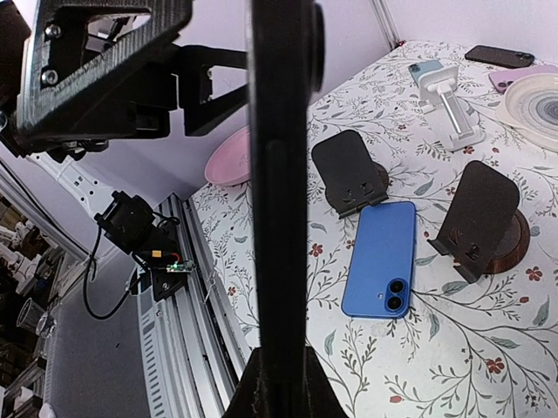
Could you estimate how far the spot at (239, 45) is from the camera (cm)?
Answer:
59.8
Which lies at a shorter distance from the camera: the spot at (230, 178) or the spot at (468, 225)?
Answer:
spot at (468, 225)
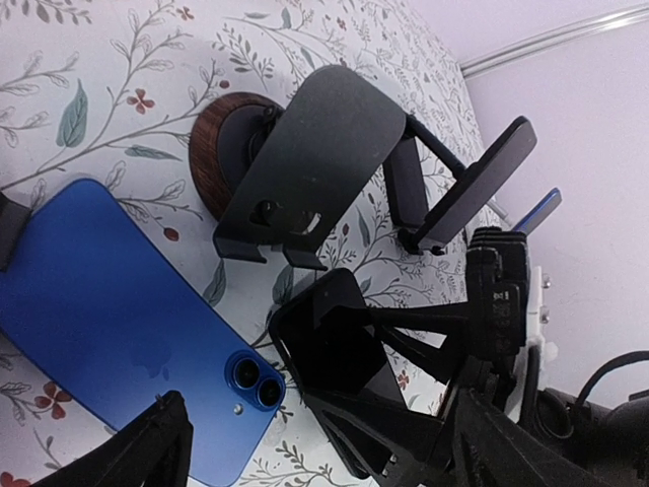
Could you estimate how far the spot at (374, 374) is from the camera (cm)?
Answer:
23.1
Which lies at a shorter distance from the camera: the spot at (483, 306) or the spot at (485, 438)?
Answer:
spot at (485, 438)
